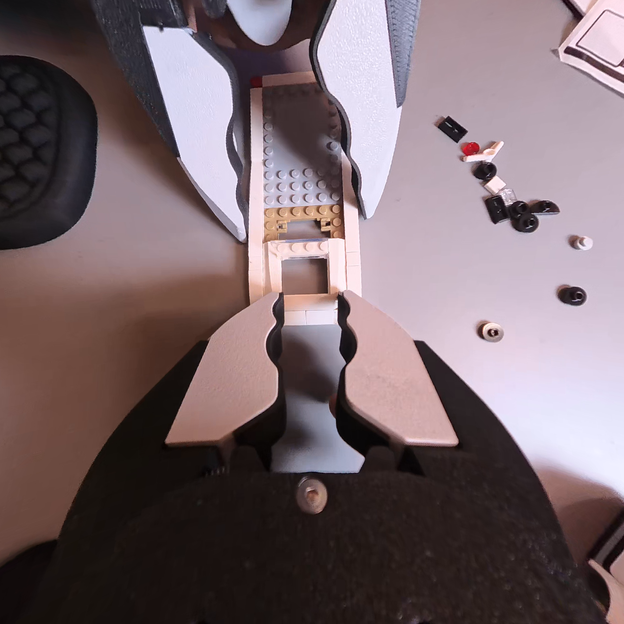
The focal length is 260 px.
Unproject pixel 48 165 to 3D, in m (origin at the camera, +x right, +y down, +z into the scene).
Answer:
(-0.163, -0.091, 0.162)

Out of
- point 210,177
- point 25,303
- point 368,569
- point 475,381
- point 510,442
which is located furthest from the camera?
point 25,303

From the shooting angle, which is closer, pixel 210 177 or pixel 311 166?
pixel 210 177

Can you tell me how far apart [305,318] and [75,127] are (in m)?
0.193

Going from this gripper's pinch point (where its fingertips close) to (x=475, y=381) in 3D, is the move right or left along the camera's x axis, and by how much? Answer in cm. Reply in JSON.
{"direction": "right", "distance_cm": 9.4}

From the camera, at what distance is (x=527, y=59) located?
164 millimetres

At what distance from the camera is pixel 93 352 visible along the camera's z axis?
167mm

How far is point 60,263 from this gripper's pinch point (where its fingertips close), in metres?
0.171

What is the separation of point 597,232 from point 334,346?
165 mm

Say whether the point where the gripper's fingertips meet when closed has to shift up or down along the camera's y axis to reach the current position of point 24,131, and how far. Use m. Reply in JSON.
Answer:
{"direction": "up", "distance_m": 0.105}

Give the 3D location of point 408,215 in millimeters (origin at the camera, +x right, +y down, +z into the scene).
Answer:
(59, -59, 161)

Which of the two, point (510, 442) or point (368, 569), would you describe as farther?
point (510, 442)

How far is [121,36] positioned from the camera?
8.9 centimetres

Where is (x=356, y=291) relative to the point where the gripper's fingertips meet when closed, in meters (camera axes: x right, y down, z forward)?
(0.027, -0.004, 0.009)

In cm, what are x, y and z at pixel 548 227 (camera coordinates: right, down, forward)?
(13.9, -5.0, 15.4)

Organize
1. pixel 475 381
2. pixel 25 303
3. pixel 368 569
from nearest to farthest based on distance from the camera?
pixel 368 569, pixel 475 381, pixel 25 303

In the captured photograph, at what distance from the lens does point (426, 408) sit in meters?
0.070

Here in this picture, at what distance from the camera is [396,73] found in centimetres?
10.3

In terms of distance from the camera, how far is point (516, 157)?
159mm

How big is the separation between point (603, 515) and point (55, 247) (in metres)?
0.360

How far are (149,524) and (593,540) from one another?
0.214 metres

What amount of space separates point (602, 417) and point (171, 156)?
0.988 feet

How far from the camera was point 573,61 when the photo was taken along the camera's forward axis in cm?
16.1

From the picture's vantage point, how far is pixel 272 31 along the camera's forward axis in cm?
11.1

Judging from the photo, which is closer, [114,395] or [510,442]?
[510,442]

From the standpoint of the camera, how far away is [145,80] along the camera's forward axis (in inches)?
3.83

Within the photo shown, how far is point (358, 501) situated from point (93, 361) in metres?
0.188
